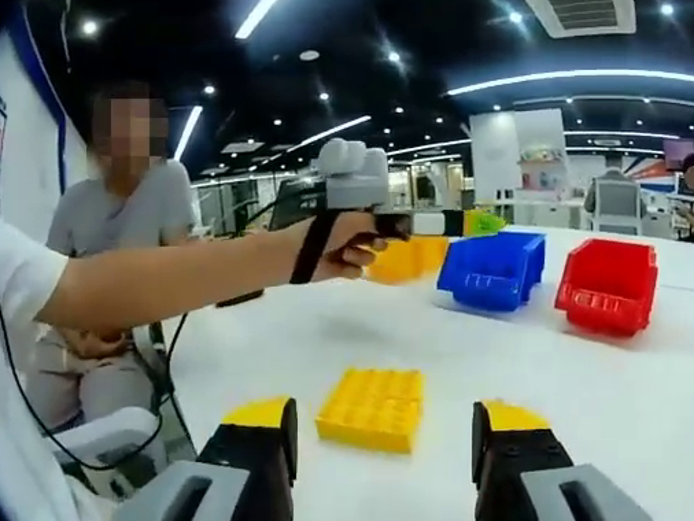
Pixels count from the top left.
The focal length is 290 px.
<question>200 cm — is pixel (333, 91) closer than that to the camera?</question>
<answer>no</answer>
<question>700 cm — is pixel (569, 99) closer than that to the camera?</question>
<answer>yes</answer>
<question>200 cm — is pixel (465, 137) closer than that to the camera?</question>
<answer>no</answer>
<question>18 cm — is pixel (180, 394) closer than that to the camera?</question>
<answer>no</answer>
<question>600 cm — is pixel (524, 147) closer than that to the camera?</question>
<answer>yes</answer>
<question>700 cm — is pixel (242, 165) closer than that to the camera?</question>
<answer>yes</answer>
